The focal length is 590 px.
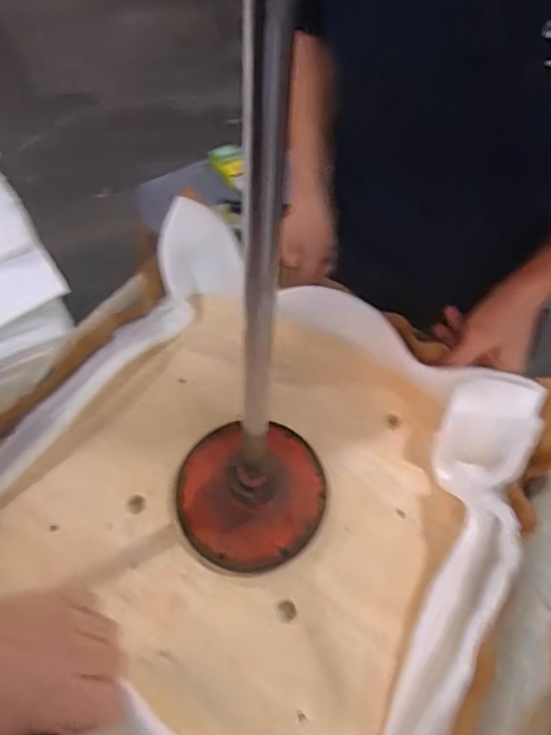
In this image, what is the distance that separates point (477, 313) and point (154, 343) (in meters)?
0.362

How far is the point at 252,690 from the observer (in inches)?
20.41

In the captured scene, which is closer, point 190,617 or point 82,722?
point 82,722

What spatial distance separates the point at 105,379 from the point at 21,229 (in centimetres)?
71.3

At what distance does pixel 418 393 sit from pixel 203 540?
0.272 m

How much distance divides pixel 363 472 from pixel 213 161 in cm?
113.0

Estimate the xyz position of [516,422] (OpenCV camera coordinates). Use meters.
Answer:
(0.233, 0.050, 0.575)

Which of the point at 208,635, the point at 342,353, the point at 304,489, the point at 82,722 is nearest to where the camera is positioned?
the point at 82,722

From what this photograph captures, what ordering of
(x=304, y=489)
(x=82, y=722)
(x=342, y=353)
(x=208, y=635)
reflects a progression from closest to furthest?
(x=82, y=722), (x=208, y=635), (x=304, y=489), (x=342, y=353)

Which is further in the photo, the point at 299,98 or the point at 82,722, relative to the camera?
the point at 299,98

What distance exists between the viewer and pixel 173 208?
66.0 centimetres

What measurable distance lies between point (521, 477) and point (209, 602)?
309 mm

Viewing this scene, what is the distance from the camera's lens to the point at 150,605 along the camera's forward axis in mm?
540

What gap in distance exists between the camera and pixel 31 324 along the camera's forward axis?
3.780 ft

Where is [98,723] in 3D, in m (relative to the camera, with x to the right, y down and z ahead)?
(-0.121, 0.239, 0.439)

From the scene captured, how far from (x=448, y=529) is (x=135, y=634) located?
303mm

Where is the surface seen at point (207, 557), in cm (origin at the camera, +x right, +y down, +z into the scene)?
(-6.1, 16.9, 56.2)

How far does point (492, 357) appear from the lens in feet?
1.981

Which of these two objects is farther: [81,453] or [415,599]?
[81,453]

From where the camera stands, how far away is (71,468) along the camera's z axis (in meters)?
0.607

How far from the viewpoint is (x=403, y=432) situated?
2.129ft

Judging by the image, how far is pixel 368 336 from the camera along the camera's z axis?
0.661 metres

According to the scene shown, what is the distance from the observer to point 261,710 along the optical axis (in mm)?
512
